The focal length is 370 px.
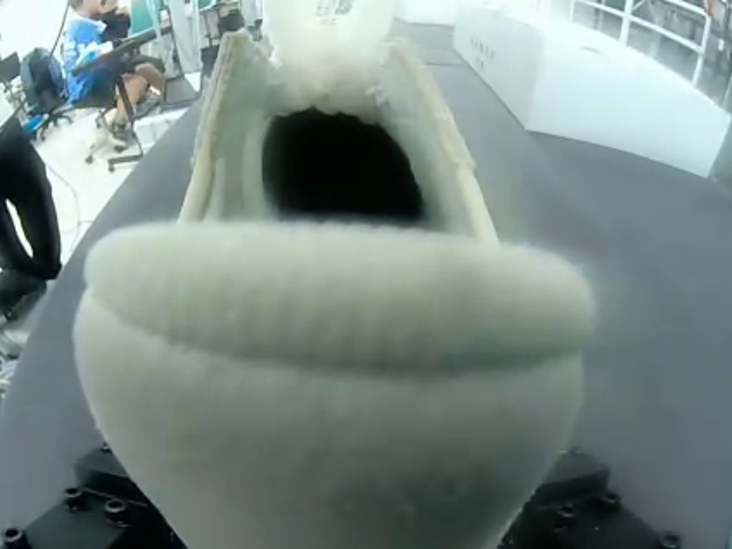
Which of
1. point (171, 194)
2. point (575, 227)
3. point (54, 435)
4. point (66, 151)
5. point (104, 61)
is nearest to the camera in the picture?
point (54, 435)

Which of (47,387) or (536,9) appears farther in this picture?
(536,9)

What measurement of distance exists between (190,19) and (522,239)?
8.029 feet

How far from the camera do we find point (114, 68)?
55.69 inches

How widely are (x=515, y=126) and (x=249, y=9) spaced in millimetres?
3662

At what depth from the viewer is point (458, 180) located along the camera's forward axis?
75 millimetres

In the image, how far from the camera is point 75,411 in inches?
4.84

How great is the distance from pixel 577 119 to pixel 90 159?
2.84m

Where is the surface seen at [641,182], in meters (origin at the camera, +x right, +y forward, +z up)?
(0.261, 0.265, 0.092)

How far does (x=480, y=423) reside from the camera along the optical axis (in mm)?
42

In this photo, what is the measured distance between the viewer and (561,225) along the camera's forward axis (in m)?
0.21

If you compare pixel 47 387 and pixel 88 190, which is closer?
pixel 47 387

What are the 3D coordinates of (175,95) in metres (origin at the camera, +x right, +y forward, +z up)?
(-0.983, 1.562, 0.960)

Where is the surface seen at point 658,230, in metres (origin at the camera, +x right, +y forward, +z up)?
(0.231, 0.217, 0.039)

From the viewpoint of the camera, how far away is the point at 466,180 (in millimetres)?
75

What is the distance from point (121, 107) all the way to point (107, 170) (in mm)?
412

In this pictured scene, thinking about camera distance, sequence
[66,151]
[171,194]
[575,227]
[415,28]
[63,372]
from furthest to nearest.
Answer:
1. [66,151]
2. [415,28]
3. [171,194]
4. [575,227]
5. [63,372]

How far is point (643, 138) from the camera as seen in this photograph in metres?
0.29

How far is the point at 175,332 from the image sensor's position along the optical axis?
4.1cm

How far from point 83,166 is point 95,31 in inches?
39.94

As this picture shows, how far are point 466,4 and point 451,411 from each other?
607 millimetres

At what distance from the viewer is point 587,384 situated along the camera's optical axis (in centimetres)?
13.8

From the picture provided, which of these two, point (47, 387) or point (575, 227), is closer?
point (47, 387)
